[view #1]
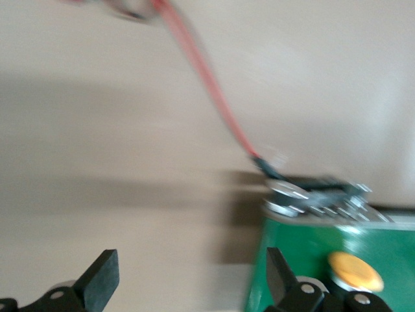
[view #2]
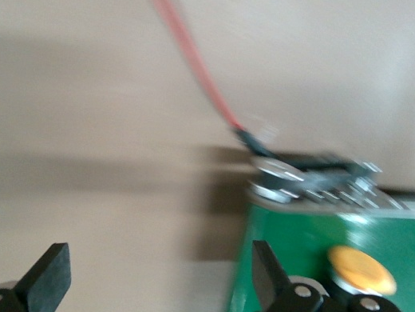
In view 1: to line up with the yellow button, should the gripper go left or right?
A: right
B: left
A
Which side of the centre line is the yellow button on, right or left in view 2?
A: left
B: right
B
